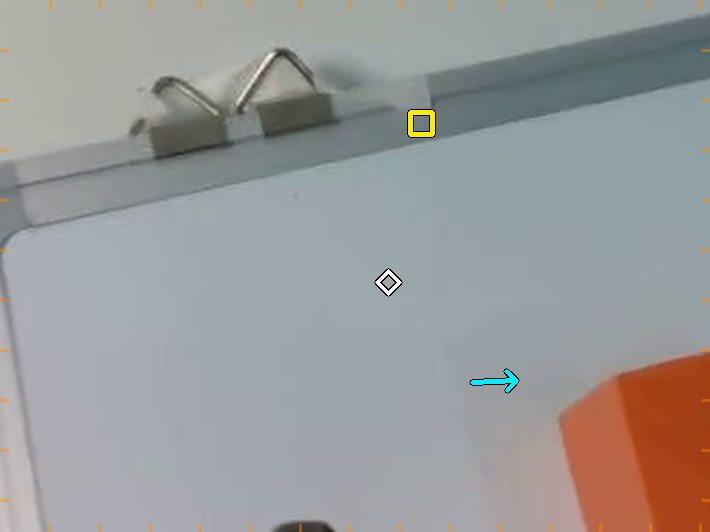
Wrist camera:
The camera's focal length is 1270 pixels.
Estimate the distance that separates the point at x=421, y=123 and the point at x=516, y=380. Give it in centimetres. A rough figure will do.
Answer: 7 centimeters
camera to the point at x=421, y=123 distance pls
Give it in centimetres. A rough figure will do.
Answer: I'd say 33 centimeters.
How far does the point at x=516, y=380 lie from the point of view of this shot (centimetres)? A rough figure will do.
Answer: I'd estimate 31 centimeters.
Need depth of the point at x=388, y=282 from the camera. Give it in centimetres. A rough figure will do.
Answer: Around 32 centimeters.
